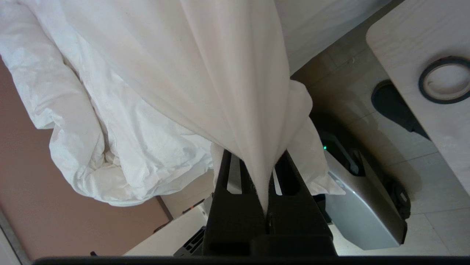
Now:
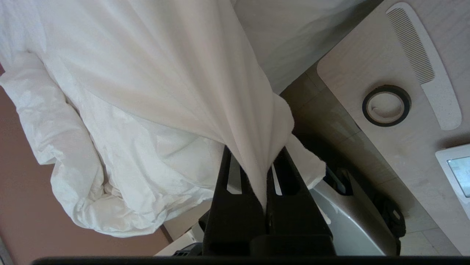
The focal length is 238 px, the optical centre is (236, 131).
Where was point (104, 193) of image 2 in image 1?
[105, 161]
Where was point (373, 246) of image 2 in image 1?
[381, 227]
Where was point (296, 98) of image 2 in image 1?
[310, 74]
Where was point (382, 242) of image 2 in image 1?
[390, 223]
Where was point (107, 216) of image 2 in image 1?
[109, 185]
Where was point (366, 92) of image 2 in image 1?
[425, 64]
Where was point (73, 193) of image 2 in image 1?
[74, 160]
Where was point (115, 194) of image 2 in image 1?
[117, 163]
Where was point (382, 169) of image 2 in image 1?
[392, 152]
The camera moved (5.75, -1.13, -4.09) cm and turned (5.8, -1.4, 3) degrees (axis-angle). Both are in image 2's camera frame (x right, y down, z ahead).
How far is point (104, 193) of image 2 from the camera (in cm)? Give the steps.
Match in image 1: (105, 161)
Lens distortion: small
Corrected for the turn = (105, 161) rotated by (-5.8, 1.4, -3) degrees = (112, 192)
Disparity in x = 112 - 104 = 8 px, too small to triangulate
Depth: about 96.1 cm
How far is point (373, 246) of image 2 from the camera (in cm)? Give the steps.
Match in image 1: (381, 227)
Lens distortion: small
Corrected for the turn = (381, 227) rotated by (-5.8, 1.4, -3) degrees = (402, 250)
Disparity in x = 402 - 373 = 29 px
Pixels from centre = 402 - 236 = 166 px
Depth = (focal length * move right - pixels from centre * move ahead) / disparity = (238 * 5.75 - 166 * (-4.09)) / 29 = (1368.5 - (-678.94)) / 29 = 2047.44 / 29 = 70.6 cm
